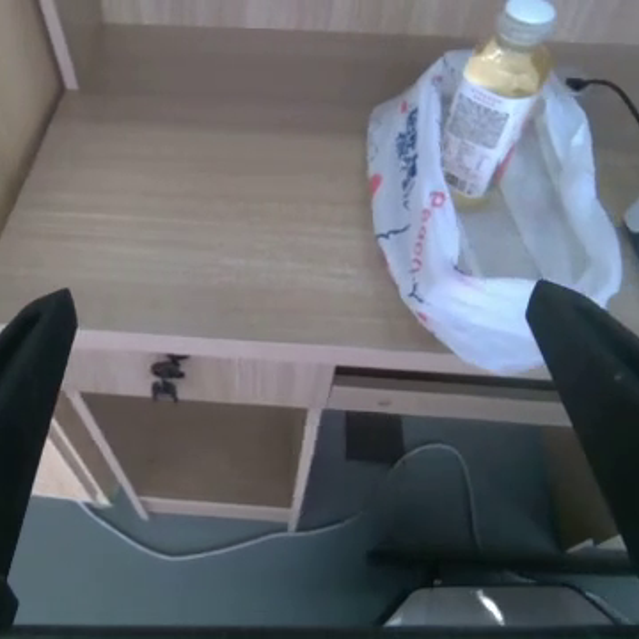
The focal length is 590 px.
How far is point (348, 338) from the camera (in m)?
0.491
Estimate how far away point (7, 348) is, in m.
0.107
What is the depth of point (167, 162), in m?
0.610
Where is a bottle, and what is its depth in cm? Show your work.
Position in the image: (506, 68)
Endpoints: (459, 83), (529, 115)
Span in pixels = sqrt((529 - 459)**2 + (115 - 83)**2) = 77 px
Actual span ~ 6.3 cm
Distance = focal length * actual span / span in pixels = 590 * 6.3 / 77 = 48.3 cm
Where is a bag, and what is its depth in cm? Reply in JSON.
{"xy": [467, 307], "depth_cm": 42.1}
